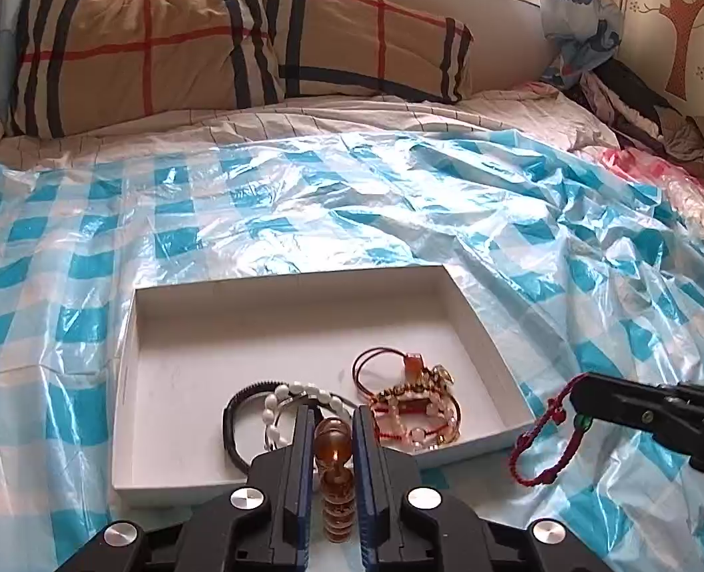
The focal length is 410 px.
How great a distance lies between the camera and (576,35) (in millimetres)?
1068

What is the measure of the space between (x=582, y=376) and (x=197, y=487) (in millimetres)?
211

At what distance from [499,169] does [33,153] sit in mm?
936

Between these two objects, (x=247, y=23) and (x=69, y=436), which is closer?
(x=69, y=436)

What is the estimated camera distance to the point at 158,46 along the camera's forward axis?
0.699 m

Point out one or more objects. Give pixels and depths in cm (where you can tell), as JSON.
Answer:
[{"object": "red braided cord bracelet", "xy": [547, 442]}, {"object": "shallow white cardboard tray", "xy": [197, 348], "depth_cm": 32.1}]

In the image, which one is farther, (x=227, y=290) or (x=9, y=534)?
(x=227, y=290)

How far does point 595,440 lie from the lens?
278 mm

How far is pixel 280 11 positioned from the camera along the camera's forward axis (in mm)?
825

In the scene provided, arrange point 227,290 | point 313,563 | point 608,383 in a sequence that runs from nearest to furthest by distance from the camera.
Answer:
point 608,383 < point 313,563 < point 227,290

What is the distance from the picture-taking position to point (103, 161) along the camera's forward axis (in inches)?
24.96

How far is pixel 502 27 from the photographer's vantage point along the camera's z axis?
1.100m

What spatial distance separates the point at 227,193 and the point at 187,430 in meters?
0.400

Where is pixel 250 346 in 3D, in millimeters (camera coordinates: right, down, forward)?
(-84, 50, 332)

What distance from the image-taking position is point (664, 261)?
49.5 centimetres

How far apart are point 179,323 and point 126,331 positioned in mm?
60

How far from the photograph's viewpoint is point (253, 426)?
275 mm

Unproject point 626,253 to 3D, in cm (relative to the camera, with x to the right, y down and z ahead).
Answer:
(40.6, -5.5, 50.9)
